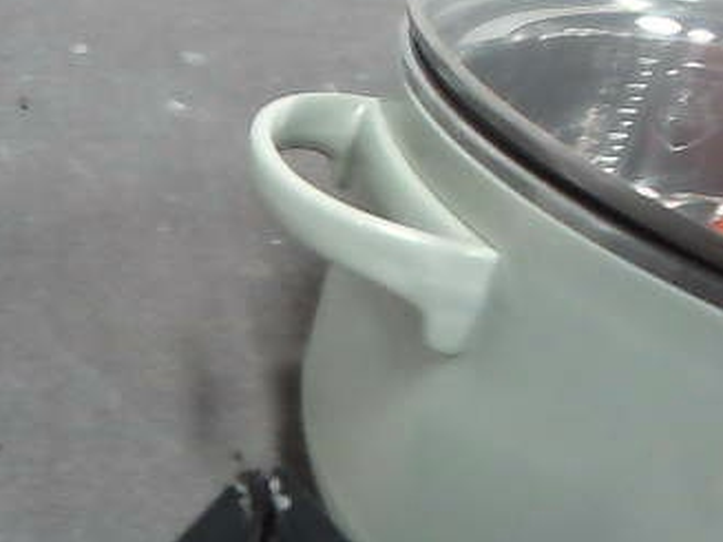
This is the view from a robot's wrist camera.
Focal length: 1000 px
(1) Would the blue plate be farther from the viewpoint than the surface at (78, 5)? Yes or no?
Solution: Not in frame
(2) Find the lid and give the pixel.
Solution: (668, 56)
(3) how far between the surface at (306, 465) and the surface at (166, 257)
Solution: Approximately 12.1 centimetres
